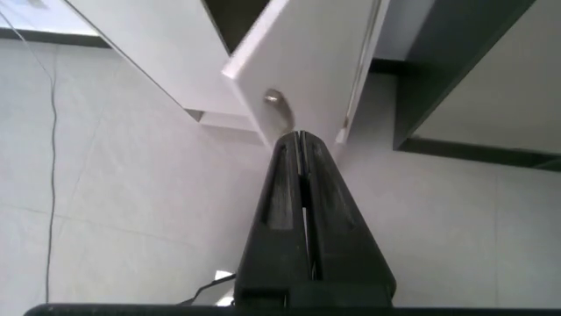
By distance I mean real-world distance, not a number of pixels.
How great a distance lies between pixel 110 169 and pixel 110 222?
21.6cm

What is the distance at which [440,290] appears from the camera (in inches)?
37.57

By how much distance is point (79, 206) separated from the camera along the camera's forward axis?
3.799 ft

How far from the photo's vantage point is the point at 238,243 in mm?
1046

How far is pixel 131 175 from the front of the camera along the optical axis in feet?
3.81

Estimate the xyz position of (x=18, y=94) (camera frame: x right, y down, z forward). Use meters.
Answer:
(-1.227, -0.299, 1.335)

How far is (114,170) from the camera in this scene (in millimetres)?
1177

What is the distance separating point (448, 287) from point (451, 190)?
0.33 metres

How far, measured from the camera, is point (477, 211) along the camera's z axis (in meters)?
0.99

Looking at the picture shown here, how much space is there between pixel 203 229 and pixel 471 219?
3.147ft

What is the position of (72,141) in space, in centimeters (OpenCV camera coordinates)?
(-90.1, -6.9, 123.6)

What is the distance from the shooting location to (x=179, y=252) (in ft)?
3.49

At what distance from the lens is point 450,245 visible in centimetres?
97.6

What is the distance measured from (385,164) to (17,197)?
1529 mm

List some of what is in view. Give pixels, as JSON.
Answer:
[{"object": "door handle", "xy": [275, 99]}]
